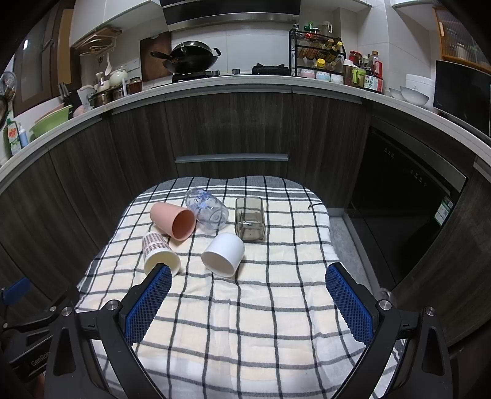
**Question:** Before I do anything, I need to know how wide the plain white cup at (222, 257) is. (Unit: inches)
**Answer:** 2.4

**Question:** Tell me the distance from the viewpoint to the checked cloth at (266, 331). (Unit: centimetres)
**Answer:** 25.3

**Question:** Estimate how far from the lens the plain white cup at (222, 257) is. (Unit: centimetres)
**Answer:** 30.2

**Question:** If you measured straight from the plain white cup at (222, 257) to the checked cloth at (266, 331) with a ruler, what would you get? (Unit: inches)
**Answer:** 5.7

